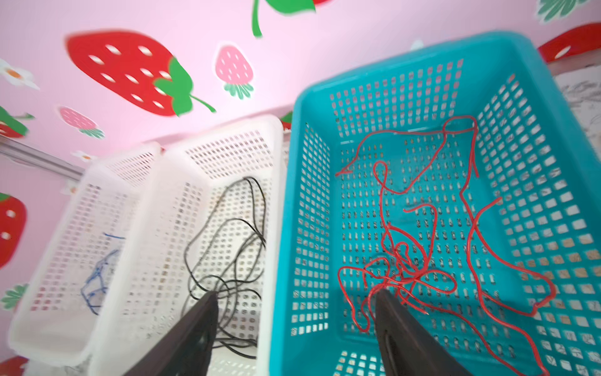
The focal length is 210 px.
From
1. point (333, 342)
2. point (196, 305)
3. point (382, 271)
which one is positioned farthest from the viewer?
point (382, 271)

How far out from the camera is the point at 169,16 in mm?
284

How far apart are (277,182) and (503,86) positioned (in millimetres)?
275

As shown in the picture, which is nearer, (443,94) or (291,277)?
(291,277)

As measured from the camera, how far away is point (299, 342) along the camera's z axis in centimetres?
21.3

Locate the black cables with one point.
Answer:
(237,256)

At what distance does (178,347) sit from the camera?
0.065 metres

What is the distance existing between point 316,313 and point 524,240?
0.742ft

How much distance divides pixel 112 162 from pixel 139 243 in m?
0.272

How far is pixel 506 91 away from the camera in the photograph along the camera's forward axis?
0.751 ft

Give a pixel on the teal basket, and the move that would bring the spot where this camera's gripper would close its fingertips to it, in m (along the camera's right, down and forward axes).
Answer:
(312, 228), offset (0.020, 0.003, 0.180)

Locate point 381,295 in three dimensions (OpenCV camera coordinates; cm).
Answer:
(3.6, 4.4, 9.0)

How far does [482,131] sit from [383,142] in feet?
0.400

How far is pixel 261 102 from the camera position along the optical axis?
403 millimetres

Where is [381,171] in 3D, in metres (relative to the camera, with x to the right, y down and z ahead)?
(0.132, -0.019, 0.327)

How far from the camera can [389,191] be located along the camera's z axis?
309 millimetres

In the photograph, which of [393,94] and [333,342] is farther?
[393,94]

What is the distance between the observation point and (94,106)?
0.429 metres

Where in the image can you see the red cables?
(403, 266)

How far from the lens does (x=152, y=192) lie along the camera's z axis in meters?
0.374
